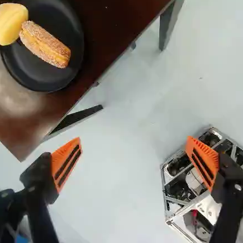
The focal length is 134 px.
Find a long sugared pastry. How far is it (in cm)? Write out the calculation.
Location: (45, 45)
Endpoints: (36, 55), (51, 35)
Span in the image = √((51 - 36)² + (55 - 35)²) = 25 px
Physical span ≈ 6.1 cm
Depth = focal length · physical span / span in the image = 134 · 6.1 / 25 = 32.7 cm
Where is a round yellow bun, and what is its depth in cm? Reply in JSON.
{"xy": [7, 23], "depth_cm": 31.4}
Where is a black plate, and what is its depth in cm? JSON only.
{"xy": [71, 33], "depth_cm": 34.4}
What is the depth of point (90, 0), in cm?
33.1
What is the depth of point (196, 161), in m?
0.154
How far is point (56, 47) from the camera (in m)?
0.316
